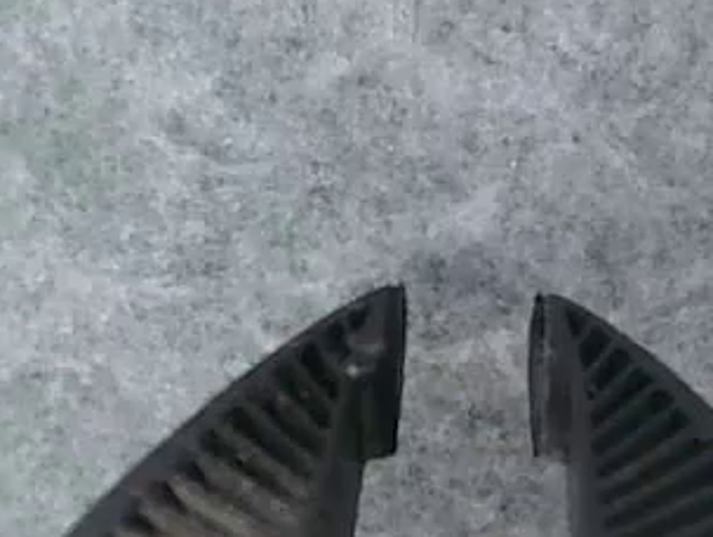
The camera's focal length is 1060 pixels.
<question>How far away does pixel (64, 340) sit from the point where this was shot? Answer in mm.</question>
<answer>141 mm from the camera.</answer>
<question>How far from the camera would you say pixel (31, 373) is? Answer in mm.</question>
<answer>Maybe 141 mm.</answer>
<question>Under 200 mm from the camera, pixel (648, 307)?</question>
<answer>Yes</answer>
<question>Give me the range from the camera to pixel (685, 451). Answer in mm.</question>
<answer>Around 103 mm.</answer>
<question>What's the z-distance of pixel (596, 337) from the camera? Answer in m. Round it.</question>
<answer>It's about 0.12 m away.</answer>
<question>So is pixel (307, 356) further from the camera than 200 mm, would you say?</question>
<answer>No</answer>
